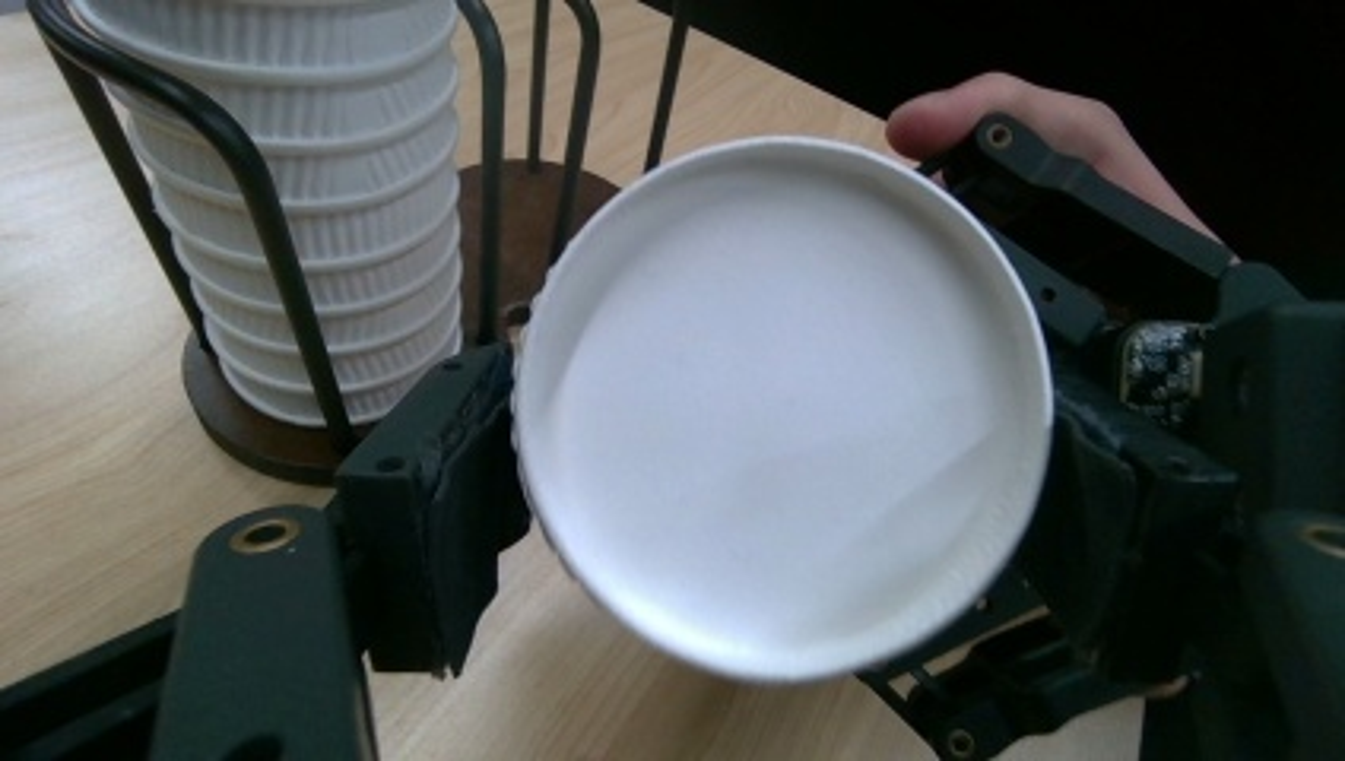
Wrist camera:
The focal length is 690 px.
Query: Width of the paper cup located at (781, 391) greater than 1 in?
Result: yes
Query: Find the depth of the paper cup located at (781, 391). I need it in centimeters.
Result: 8.5 cm
